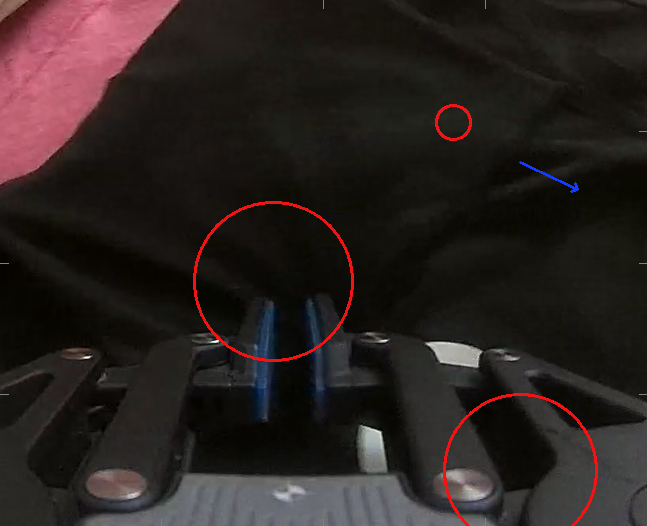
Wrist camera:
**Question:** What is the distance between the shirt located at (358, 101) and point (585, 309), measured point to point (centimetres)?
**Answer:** Approx. 9.7 cm

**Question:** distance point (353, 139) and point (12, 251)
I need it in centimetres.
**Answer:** Approx. 12.3 cm

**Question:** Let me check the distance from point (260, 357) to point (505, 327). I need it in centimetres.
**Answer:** Approx. 7.8 cm

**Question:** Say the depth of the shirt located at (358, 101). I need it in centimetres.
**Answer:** Approx. 18.7 cm

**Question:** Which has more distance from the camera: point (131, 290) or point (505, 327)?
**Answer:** Point (131, 290)

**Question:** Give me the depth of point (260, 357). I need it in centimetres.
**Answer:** Approx. 10.1 cm

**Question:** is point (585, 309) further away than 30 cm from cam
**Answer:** No

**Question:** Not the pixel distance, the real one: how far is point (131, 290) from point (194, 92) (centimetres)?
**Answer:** Approx. 7.6 cm

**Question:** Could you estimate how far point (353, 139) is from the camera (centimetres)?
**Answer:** Approx. 18.0 cm

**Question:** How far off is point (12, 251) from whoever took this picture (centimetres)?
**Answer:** Approx. 18.6 cm

